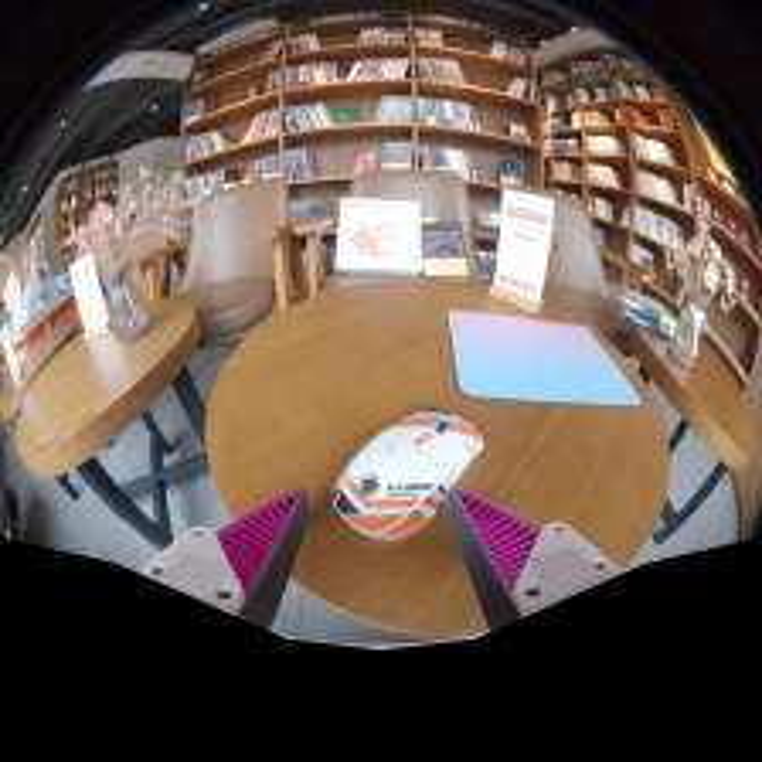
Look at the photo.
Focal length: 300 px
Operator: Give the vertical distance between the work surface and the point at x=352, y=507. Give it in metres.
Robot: Its height is 0.019 m.
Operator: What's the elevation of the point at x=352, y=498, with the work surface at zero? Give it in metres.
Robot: Its height is 0.022 m.
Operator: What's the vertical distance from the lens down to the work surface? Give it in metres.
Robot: It's 0.192 m up.
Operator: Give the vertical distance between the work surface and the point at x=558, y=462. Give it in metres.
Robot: It's 0.000 m up.
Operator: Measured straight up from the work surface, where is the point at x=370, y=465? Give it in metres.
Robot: Its height is 0.032 m.
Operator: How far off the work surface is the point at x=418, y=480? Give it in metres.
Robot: It's 0.031 m up.
